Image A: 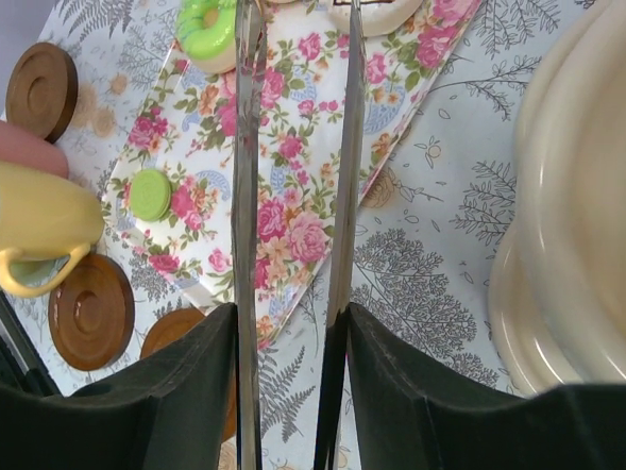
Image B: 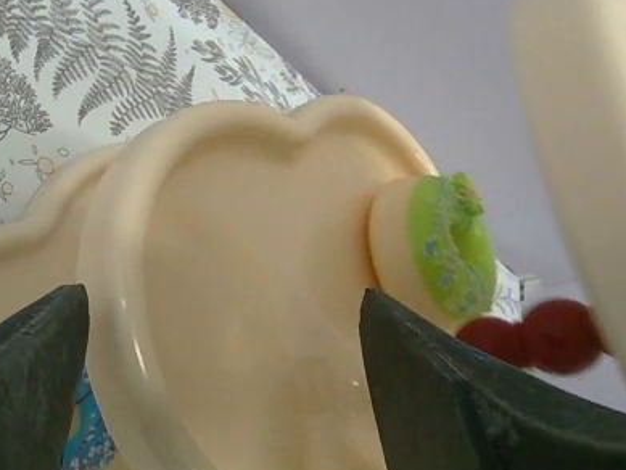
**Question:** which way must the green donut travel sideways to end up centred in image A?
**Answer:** Right

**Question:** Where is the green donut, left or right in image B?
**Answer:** Right

